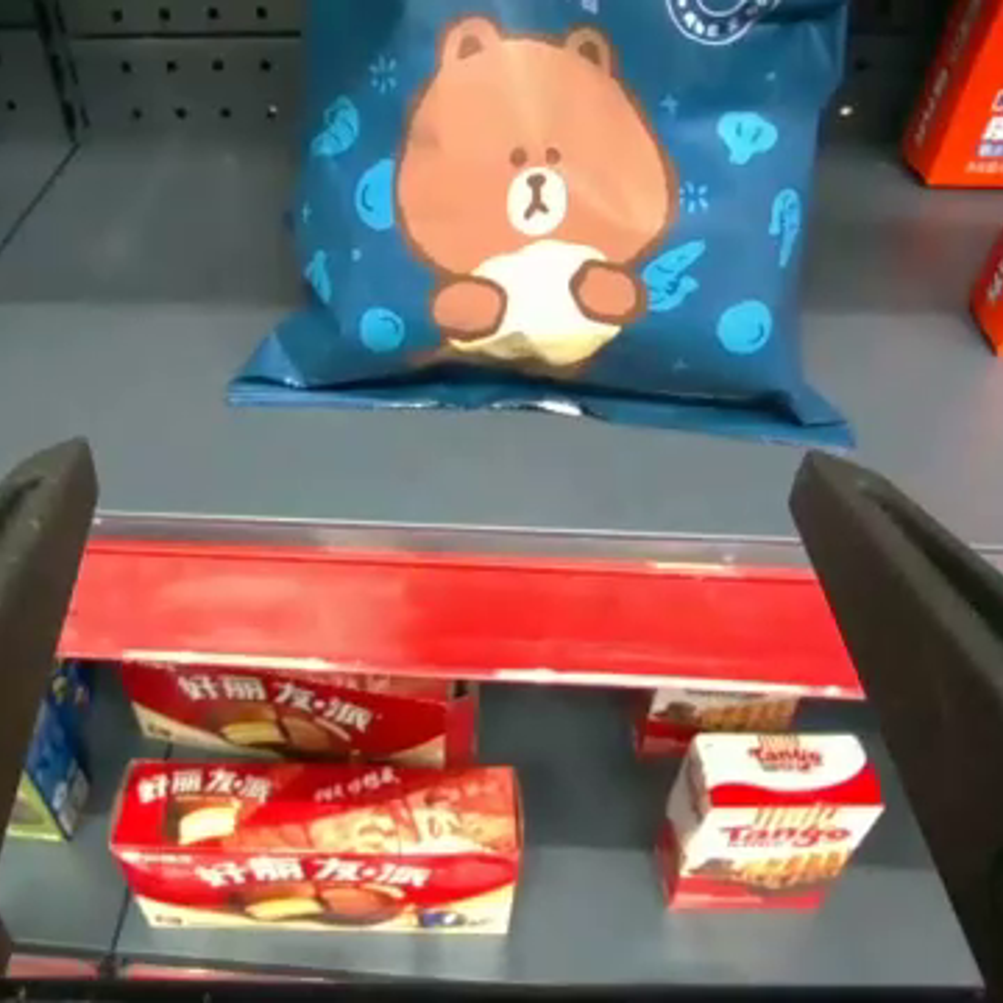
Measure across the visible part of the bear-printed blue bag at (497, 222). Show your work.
Actual size ≈ 15.7 cm
Edges: (293, 222), (803, 222)
Apparent size = 803 - 293 = 510 px
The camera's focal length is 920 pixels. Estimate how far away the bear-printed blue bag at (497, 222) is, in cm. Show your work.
Distance from the camera = focal length * actual size / apparent size = 920 * 15.7 / 510 = 28.3 cm
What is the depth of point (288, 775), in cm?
55.2
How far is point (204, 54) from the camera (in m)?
0.465
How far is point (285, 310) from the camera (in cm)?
36.5
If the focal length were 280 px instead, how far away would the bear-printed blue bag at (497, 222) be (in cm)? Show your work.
Distance from the camera = focal length * actual size / apparent size = 280 * 15.7 / 510 = 8.6 cm
